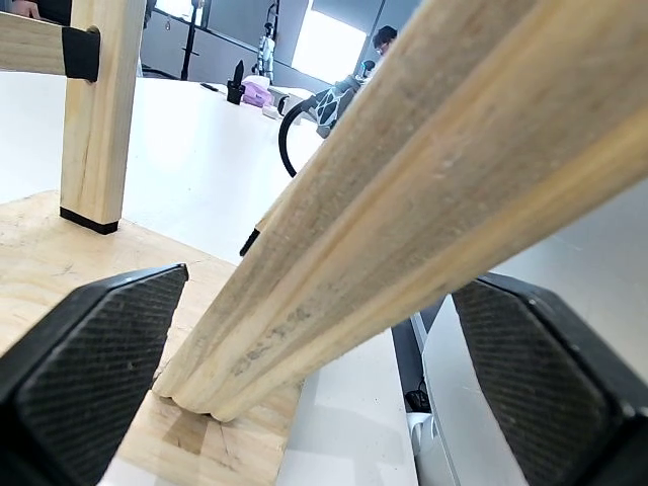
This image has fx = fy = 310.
(1) How far apart are the point at column 347, row 148 and the point at column 224, row 100 in real space, point to point?
Solution: Approximately 118.4 centimetres.
(2) How far apart are the point at column 301, row 221 and the point at column 380, row 176 in real space, point to point?
Solution: Approximately 2.2 centimetres.
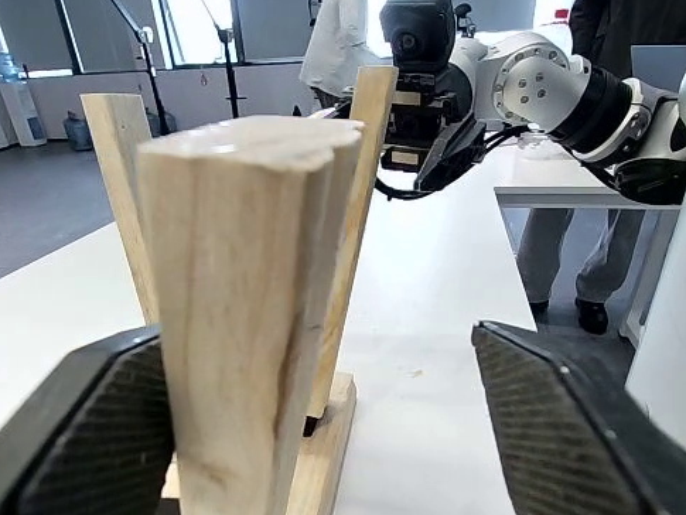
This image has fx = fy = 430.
(3) How far apart are the point at column 211, row 498 and the point at column 279, row 282 in real space, point to point?
Solution: Approximately 5.3 centimetres.
(4) How far apart are the point at column 26, row 303 and the point at column 673, row 160 in real space, point to point?
Solution: Approximately 68.3 centimetres.
